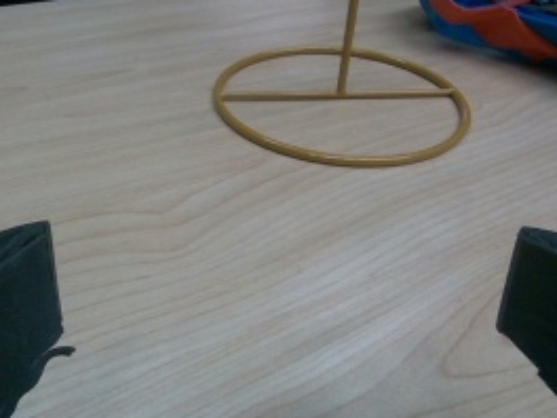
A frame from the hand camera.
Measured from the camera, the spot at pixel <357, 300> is 17.2 cm away.
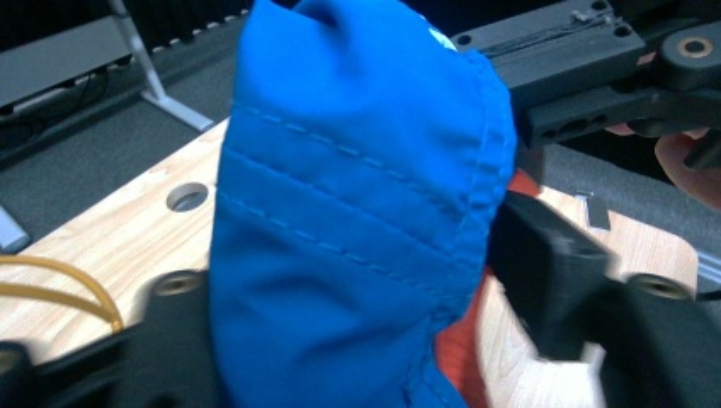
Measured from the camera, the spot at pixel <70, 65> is 140.0 cm away.
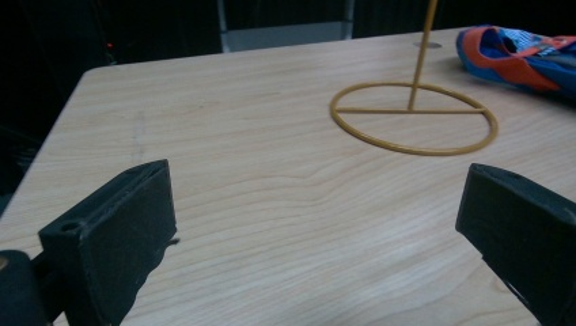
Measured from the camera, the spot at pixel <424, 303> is 14.0 cm away.
